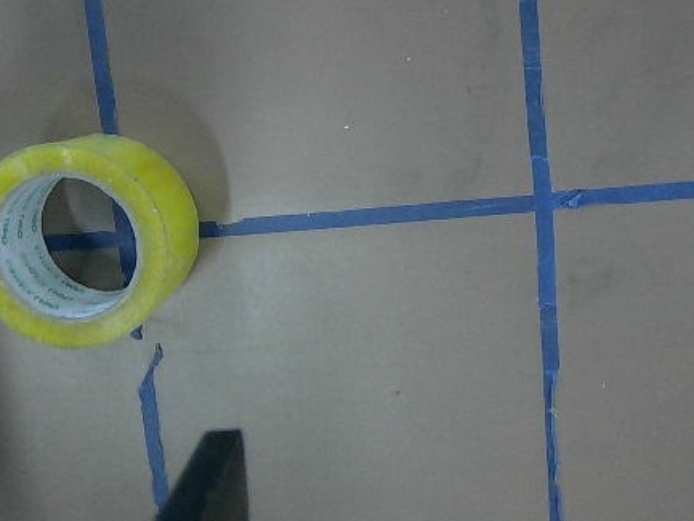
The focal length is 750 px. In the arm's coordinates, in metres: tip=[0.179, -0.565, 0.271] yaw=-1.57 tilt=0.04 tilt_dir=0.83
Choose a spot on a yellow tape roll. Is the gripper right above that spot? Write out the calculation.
Yellow tape roll: at (18, 281)
Where the gripper would land: (448, 231)
Gap right in the image ≈ -0.238 m
Gap up in the image ≈ -0.017 m
Image right, in the arm's axes = (cos(yaw), sin(yaw)) = (cos(-1.57), sin(-1.57)) = (0.001, -1.000)
Image up, in the arm's axes = (-sin(yaw), cos(yaw)) = (1.000, 0.001)
Move = gap right × image right + gap up × image up = -0.238 × (0.001, -1.000) + (-0.017) × (1.000, 0.001) = (-0.017, 0.238) m
Target = tip + move = (0.179, -0.565) + (-0.017, 0.238) = (0.162, -0.327) m
Length of the move = √((-0.017)² + 0.238²) = 0.239 m
Lined up (within 0.02 m)? 0.239 ≥ 0.02, so no
